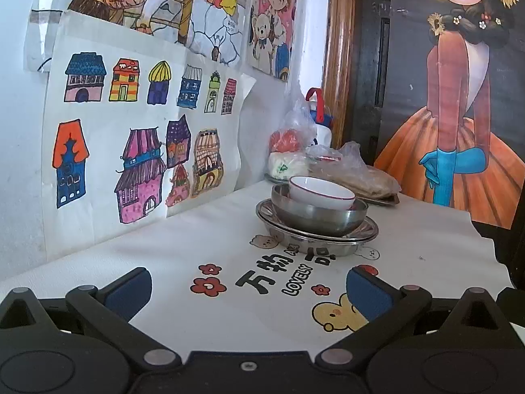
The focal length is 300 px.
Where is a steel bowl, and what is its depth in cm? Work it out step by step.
Pixel: (309, 218)
Opposite edges: (272, 202), (362, 222)
Size in the image = √((362 − 272)² + (222 − 202)²) = 92 px
Actual size ≈ 11.4 cm
Depth = focal length × actual size ÷ size in the image = 300 × 11.4 ÷ 92 = 37.2 cm
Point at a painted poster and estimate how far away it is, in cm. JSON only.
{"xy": [459, 96], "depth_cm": 81.6}
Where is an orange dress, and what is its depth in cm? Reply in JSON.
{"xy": [491, 193], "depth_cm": 83.4}
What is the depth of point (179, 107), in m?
0.380
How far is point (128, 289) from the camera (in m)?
0.111
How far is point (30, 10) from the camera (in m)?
0.166
